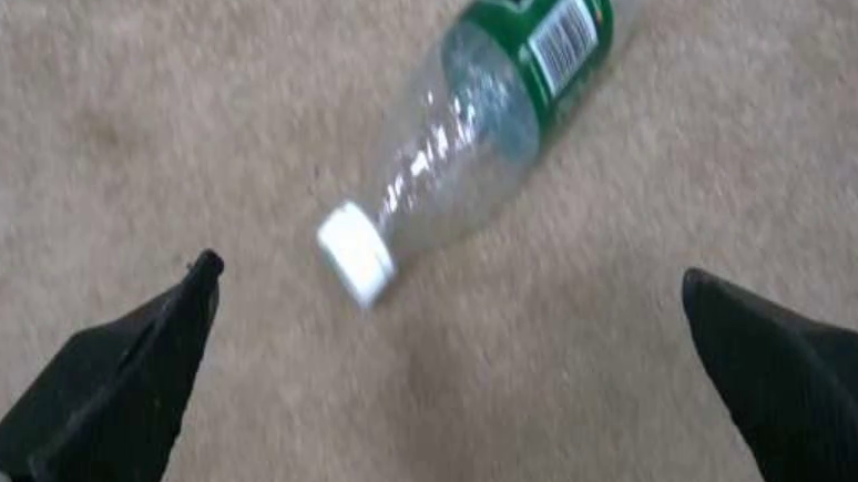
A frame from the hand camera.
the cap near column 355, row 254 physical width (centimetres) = 2.1
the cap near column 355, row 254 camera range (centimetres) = 21.7
